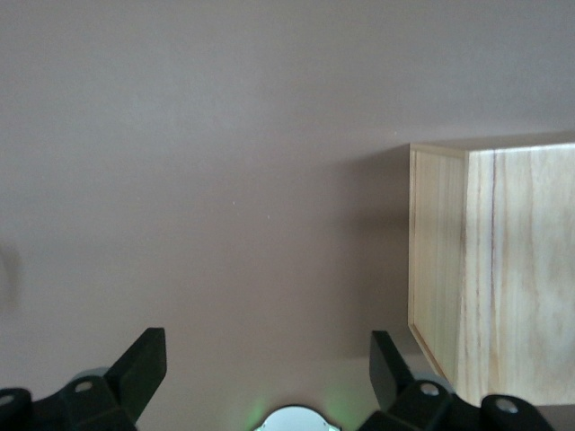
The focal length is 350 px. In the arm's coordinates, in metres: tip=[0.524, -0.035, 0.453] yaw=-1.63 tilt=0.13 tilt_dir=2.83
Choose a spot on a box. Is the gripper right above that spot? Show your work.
Box: at (504, 270)
Where the gripper would land: (292, 200)
Offset right in the image ≈ 0.257 m
Offset up in the image ≈ -0.057 m
Image right, in the arm's axes = (cos(yaw), sin(yaw)) = (cos(-1.63), sin(-1.63)) = (-0.059, -0.998)
Image up, in the arm's axes = (-sin(yaw), cos(yaw)) = (0.998, -0.059)
Move = offset right * image right + offset up * image up = 0.257 * (-0.059, -0.998) + (-0.057) * (0.998, -0.059) = (-0.072, -0.253) m
Target = tip + move = (0.524, -0.035) + (-0.072, -0.253) = (0.452, -0.288) m
Distance to move = sqrt((-0.072)^2 + (-0.253)^2) = 0.263 m
Lined up (within 0.02 m)? 0.263 >= 0.02, so no
